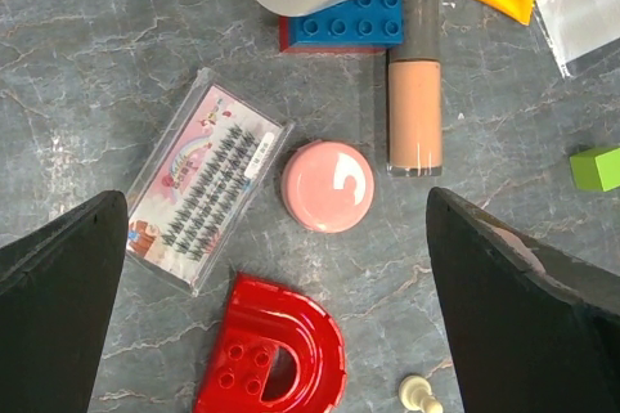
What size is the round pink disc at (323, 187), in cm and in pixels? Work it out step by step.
Physical span ≈ 5.6 cm
Edge pixels: (282, 187), (373, 187)
Apparent span = 373 - 282 = 91 px
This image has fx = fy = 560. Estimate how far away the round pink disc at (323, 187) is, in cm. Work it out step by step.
Distance = focal length · physical span / apparent span = 560 · 5.6 / 91 = 34.5 cm
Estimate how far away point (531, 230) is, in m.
0.38
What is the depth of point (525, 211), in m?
0.38
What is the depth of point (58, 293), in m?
0.10
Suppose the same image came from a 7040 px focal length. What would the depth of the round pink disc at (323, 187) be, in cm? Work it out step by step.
Distance = focal length · physical span / apparent span = 7040 · 5.6 / 91 = 433.2 cm
